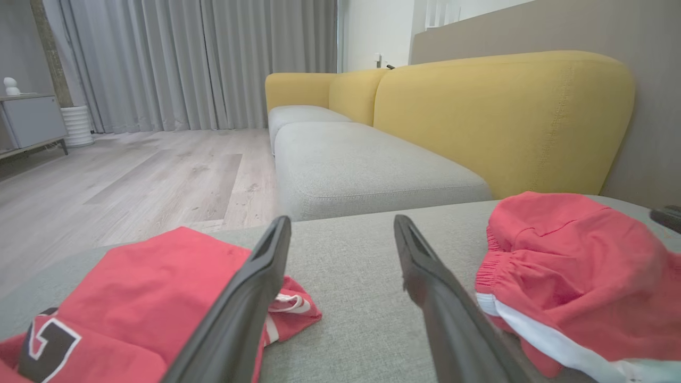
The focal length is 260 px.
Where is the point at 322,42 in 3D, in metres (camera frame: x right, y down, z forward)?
(-0.240, -2.017, 3.219)

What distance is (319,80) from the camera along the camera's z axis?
259.3cm

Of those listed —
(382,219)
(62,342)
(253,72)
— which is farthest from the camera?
(253,72)

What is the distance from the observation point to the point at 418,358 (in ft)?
0.641

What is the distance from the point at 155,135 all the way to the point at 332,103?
198.8 cm

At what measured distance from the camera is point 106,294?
196mm

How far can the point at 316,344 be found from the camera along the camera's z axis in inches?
8.07

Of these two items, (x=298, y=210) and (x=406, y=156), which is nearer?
(x=298, y=210)

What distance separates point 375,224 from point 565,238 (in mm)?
220

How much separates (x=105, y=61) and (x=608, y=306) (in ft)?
13.232

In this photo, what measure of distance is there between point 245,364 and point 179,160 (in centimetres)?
229.8

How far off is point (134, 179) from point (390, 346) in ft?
6.360

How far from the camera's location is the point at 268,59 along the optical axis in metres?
3.132

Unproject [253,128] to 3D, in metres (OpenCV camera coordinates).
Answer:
(-1.137, -0.977, 3.358)

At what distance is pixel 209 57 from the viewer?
2948 mm

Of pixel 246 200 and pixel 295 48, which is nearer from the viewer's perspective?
pixel 246 200

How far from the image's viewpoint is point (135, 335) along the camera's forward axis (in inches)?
7.03

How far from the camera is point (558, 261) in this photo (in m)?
0.208

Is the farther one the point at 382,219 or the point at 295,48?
the point at 295,48

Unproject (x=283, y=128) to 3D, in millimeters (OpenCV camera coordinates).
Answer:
(-315, -414, 1426)

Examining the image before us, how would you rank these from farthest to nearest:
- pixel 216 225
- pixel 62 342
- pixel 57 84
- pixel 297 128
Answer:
pixel 57 84
pixel 297 128
pixel 216 225
pixel 62 342

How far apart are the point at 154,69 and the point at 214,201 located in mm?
2563

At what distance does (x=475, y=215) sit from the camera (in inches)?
16.63
